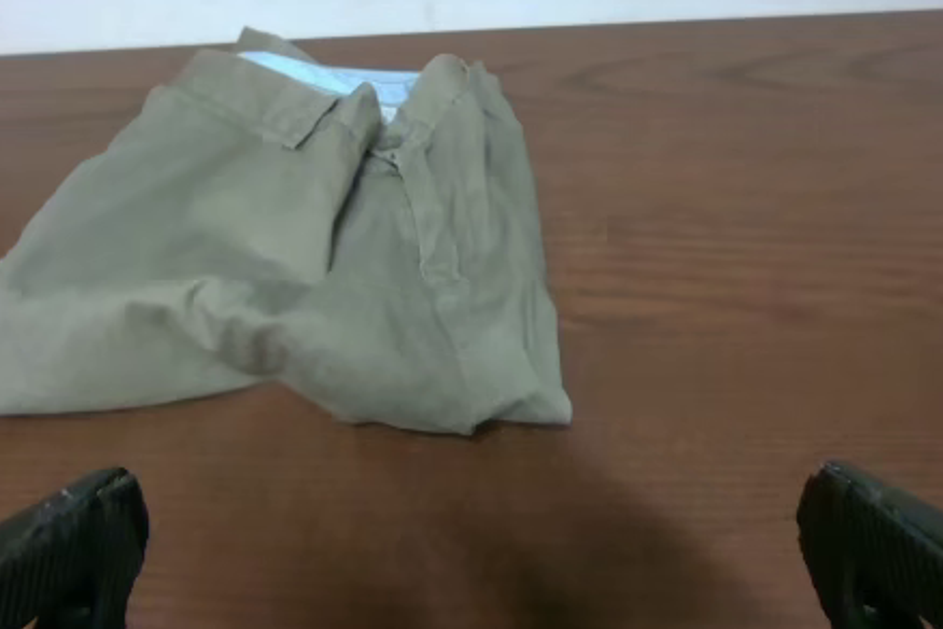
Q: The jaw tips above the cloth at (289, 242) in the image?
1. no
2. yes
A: 1
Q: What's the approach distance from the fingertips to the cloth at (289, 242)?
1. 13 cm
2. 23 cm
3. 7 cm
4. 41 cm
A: 2
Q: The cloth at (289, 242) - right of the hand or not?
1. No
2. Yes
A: 1
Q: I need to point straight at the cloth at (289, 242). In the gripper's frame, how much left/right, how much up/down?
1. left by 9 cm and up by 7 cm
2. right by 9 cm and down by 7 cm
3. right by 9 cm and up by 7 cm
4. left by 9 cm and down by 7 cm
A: 4
